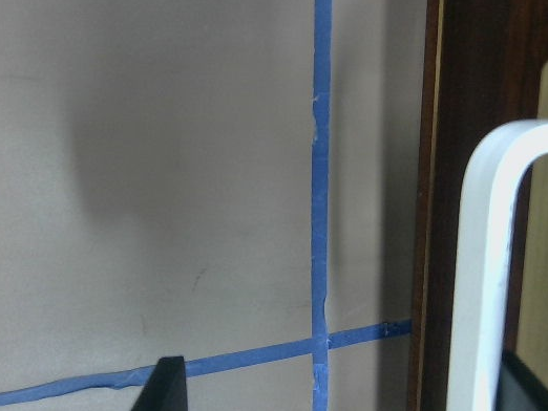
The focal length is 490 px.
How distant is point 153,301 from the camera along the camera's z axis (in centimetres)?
26.1

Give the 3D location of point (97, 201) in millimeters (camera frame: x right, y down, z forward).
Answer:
(-86, -2, 242)

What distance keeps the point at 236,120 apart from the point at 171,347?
0.128m

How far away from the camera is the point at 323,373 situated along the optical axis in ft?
0.989

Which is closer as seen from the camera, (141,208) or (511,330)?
(511,330)

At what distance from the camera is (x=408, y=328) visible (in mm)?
313

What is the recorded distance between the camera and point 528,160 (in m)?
0.145

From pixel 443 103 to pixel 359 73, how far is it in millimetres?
49

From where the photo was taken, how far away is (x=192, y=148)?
250 millimetres

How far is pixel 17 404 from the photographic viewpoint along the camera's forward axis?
0.827 ft

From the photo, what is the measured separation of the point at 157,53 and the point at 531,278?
0.190 m

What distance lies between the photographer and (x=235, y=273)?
0.271 m

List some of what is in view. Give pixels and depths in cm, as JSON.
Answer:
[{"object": "white handle", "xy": [490, 274], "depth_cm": 14.4}]

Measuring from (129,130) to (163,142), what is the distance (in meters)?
0.017

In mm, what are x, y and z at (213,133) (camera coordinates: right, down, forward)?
(-31, -37, 251)

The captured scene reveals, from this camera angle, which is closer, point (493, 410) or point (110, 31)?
point (493, 410)

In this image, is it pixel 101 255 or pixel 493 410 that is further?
pixel 101 255

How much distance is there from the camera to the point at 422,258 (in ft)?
0.958
